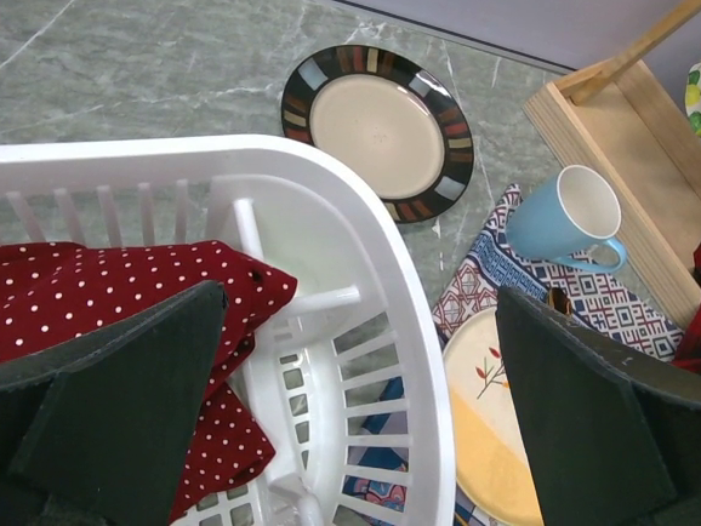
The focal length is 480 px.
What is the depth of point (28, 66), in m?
0.422
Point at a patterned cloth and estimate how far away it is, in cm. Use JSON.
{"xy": [604, 307], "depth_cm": 57.3}
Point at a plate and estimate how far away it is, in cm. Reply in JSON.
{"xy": [359, 102], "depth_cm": 53.6}
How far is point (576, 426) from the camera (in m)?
0.088
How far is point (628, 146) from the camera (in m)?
0.713
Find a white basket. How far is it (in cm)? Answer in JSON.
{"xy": [286, 204], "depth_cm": 33.9}
